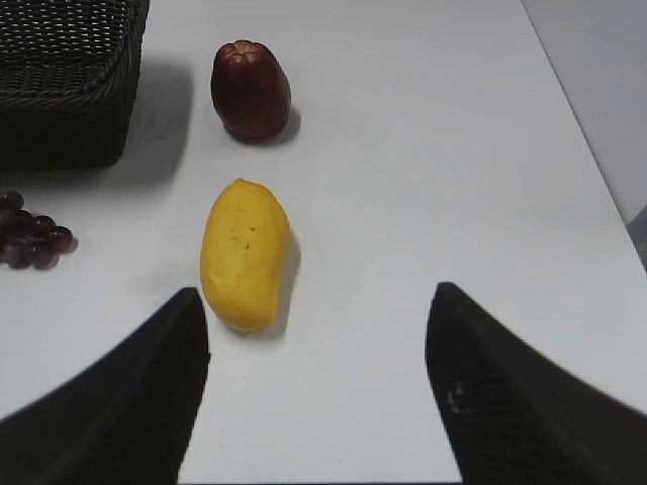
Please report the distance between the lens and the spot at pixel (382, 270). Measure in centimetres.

39.4 centimetres

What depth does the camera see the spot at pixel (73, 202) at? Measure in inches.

17.7 inches

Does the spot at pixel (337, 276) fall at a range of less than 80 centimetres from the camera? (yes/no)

Yes

